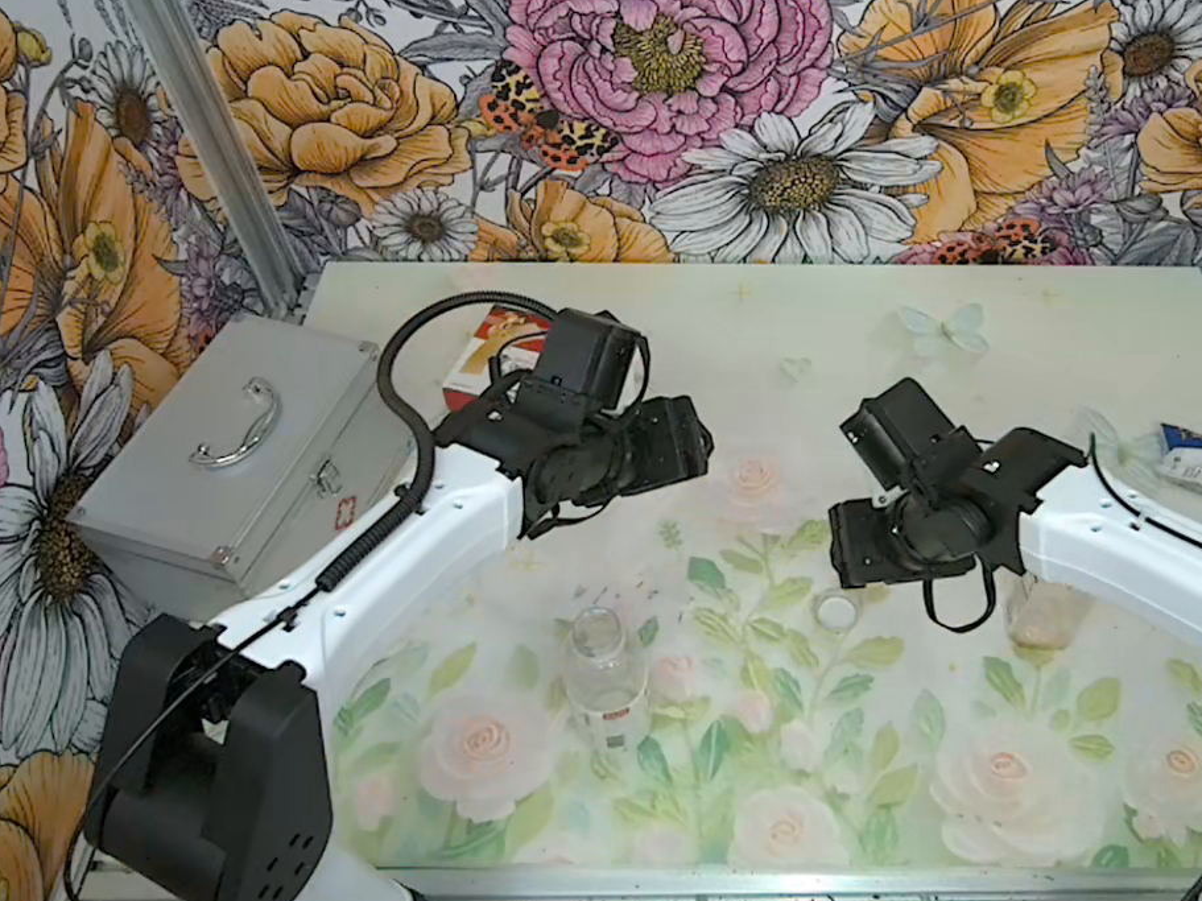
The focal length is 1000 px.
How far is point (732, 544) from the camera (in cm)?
100.7
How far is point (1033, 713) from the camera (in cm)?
89.5
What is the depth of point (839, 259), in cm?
127.3
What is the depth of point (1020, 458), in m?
0.62
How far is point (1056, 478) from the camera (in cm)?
60.1
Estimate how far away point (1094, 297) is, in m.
1.25
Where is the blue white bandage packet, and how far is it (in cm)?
(1182, 453), 104.1 cm
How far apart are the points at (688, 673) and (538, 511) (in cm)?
35.5
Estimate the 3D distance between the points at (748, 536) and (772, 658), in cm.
12.9
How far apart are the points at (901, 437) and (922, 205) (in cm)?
58.9
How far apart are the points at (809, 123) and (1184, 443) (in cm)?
52.7
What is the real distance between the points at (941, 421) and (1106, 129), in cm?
59.5
